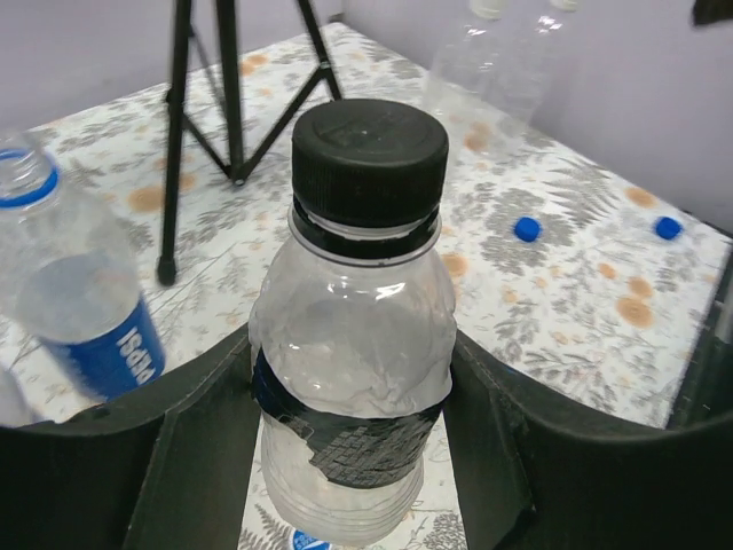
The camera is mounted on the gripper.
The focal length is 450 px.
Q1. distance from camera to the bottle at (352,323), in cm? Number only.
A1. 9.5

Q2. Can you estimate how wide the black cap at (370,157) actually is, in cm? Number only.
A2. 2.8

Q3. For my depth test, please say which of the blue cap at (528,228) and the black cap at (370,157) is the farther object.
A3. blue cap

